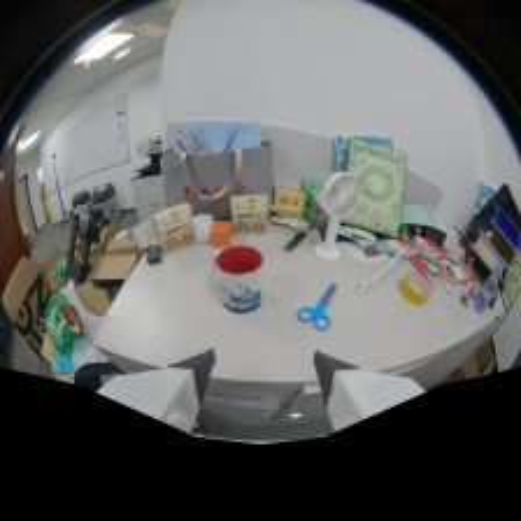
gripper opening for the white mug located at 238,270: 0.067 meters.
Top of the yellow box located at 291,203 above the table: 0.102 meters.
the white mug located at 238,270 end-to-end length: 0.118 meters.
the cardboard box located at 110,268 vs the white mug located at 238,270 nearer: The white mug.
